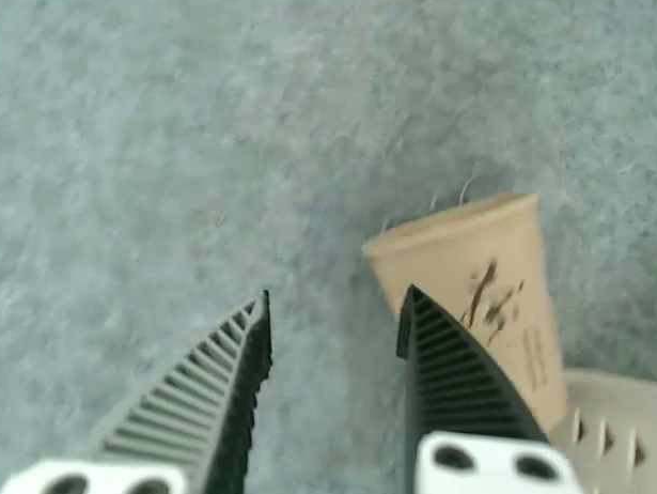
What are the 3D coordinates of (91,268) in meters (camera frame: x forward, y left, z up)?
(0.213, 0.105, -0.010)

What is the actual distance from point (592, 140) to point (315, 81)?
13.9cm

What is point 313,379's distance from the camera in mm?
217

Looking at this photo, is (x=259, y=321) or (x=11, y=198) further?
(x=11, y=198)

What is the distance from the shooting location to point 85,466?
72mm

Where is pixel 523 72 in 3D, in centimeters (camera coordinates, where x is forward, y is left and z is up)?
(24.1, -9.7, 8.7)

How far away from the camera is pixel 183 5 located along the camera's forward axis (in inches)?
9.12

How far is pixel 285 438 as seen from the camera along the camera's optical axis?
21.3 centimetres

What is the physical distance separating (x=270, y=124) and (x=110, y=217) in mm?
84

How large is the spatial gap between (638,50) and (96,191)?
0.900ft

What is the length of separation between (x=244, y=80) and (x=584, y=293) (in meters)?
0.19

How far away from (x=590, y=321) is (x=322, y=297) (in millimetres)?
128

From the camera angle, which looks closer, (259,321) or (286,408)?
(259,321)

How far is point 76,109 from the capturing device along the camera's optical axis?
22.0 centimetres

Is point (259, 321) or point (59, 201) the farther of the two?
point (59, 201)

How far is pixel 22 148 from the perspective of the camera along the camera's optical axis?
0.22 metres

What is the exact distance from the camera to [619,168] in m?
0.24

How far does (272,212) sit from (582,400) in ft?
0.51

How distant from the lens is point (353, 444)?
216mm

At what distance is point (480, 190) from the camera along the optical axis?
233mm

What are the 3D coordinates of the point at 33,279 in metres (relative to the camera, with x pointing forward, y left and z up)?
(0.210, 0.129, -0.014)
